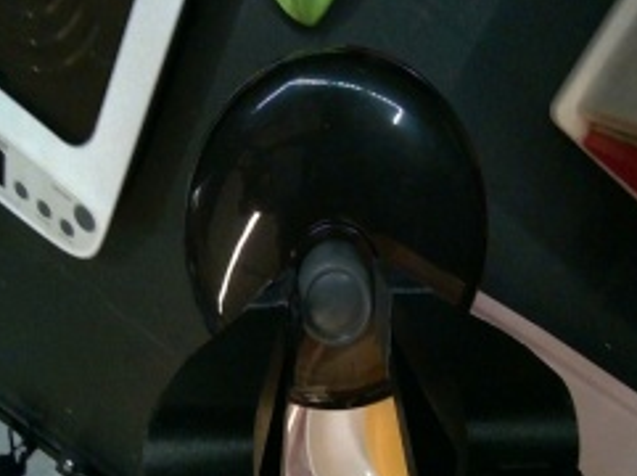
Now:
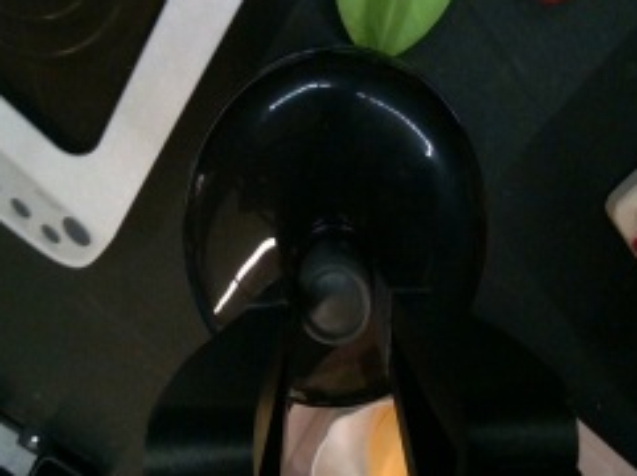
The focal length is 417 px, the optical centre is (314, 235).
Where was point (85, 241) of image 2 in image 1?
[91, 227]
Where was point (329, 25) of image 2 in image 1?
[272, 12]
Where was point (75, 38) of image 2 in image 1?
[74, 51]
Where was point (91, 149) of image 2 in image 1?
[88, 139]
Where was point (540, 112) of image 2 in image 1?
[465, 40]
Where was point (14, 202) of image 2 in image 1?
[39, 204]
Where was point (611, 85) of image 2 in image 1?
[524, 0]
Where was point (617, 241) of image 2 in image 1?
[568, 146]
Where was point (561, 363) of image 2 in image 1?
[549, 295]
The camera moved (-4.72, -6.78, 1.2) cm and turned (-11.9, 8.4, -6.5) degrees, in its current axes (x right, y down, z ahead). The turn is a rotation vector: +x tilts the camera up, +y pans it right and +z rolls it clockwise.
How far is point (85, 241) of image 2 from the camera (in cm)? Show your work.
Match in image 1: (91, 227)
Lens distortion: small
Without the rotation = (91, 227) rotated by (11.9, -8.4, 6.5) degrees = (3, 101)
Disparity in y = 101 - 241 = -140 px
Pixels from centre = 101 - 235 = -134 px
Depth = (focal length * move down - pixels from centre * move ahead) / disparity = (417 * (-6.78) - (-134) * 1.2) / (-140) = (-2827.26 - (-160.8)) / (-140) = -2666.46 / (-140) = 19.0 cm
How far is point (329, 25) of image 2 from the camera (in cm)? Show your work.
Match in image 1: (272, 12)
Lens distortion: small, but non-square pixels can throw off triangulation
Depth ~ 18.3 cm
